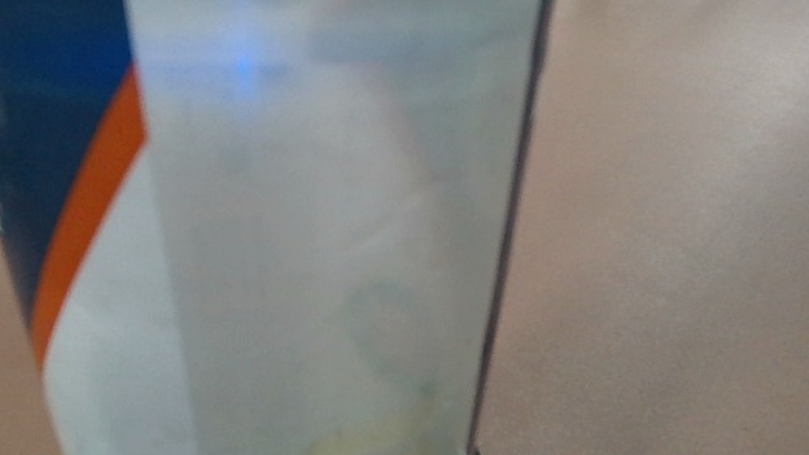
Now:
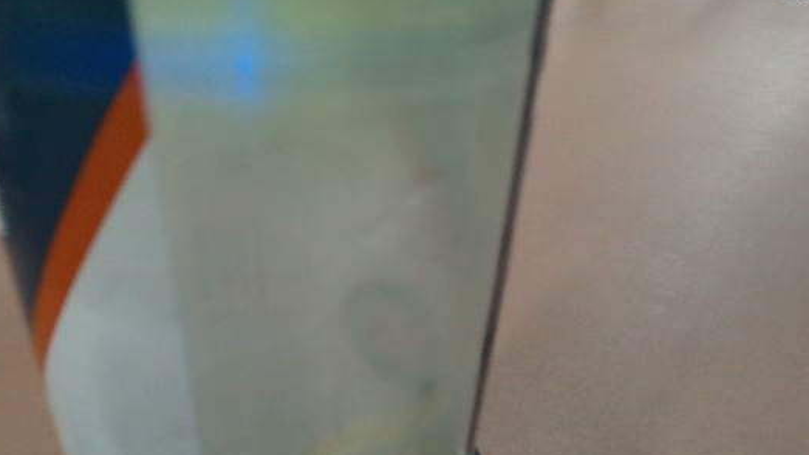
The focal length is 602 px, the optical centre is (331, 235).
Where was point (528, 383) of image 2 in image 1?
[529, 375]
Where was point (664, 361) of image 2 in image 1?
[665, 354]
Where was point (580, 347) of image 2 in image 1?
[582, 340]
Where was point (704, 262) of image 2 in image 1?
[706, 255]
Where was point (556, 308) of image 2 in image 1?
[557, 301]
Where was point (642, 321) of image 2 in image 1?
[644, 314]
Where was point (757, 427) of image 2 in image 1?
[758, 420]
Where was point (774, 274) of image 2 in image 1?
[775, 267]
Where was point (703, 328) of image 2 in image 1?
[704, 321]
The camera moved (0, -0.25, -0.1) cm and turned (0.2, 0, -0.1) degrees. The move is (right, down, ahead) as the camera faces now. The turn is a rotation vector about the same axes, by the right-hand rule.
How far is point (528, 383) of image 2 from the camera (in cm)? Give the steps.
In image 1: (529, 375)
Lens distortion: small
With the camera's turn undone = (529, 375) rotated by (-0.2, 0, 0.1) degrees = (529, 378)
Shift in y = 378 - 383 = -5 px, too small to triangulate
Depth ≈ 29.6 cm
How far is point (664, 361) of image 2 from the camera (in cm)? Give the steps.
In image 1: (665, 354)
Lens distortion: small
With the camera's turn undone = (665, 354) rotated by (-0.2, 0, 0.1) degrees = (665, 357)
Shift in y = 357 - 361 = -4 px, too small to triangulate
Depth ≈ 30.6 cm
